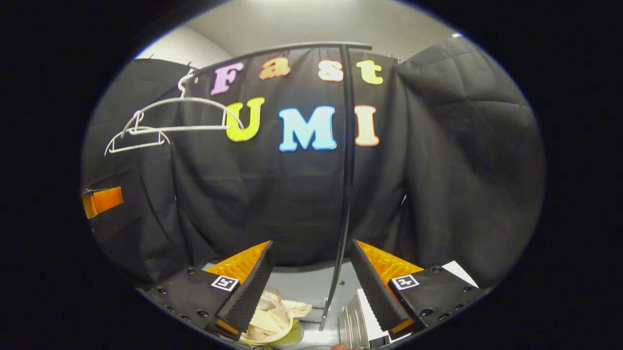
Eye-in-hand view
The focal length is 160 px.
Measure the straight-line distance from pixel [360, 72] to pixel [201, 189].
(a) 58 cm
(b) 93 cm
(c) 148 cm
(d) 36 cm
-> c
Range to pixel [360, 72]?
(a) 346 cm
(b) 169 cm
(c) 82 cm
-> c
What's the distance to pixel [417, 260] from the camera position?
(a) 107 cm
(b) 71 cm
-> b
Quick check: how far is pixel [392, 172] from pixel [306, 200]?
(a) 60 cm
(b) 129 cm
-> a
